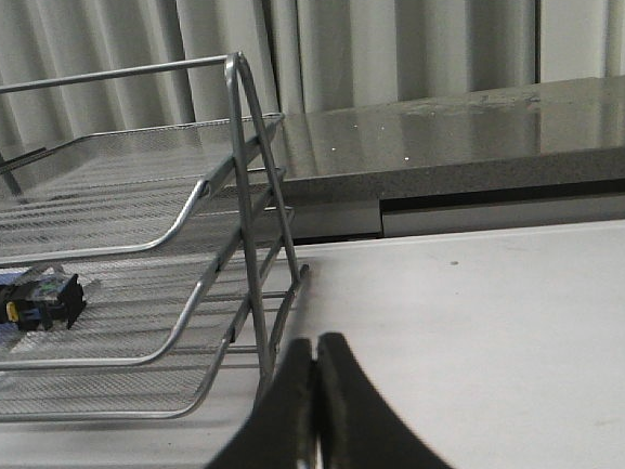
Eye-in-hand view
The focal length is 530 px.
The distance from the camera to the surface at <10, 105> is one hundred forty-four centimetres.
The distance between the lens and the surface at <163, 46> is one hundred twenty-eight centimetres.
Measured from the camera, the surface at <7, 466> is forty-one centimetres away.
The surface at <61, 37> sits one hundred thirty-two centimetres from the camera.
